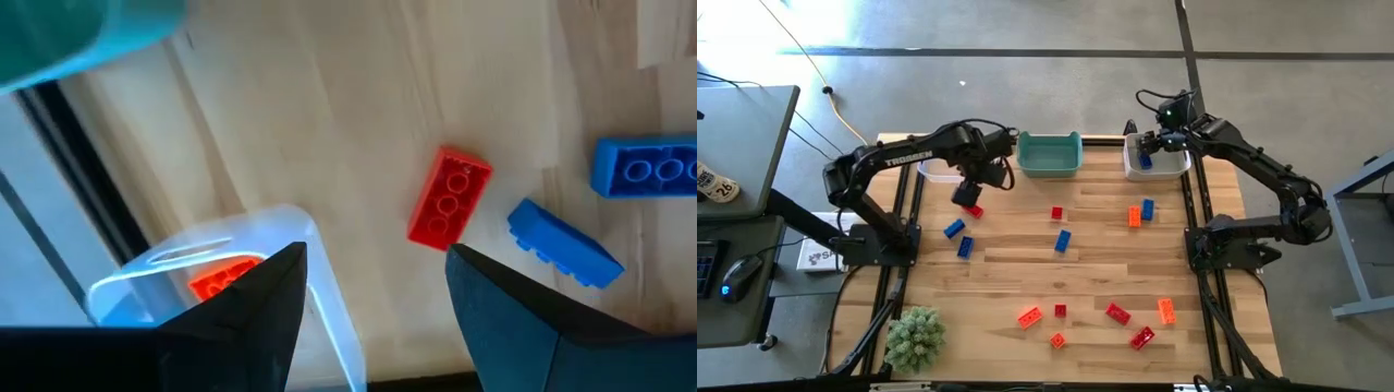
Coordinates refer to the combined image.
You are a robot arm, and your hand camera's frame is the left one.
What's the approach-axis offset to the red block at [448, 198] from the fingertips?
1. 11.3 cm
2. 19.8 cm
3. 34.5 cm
1
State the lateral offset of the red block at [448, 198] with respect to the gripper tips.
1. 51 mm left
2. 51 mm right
2
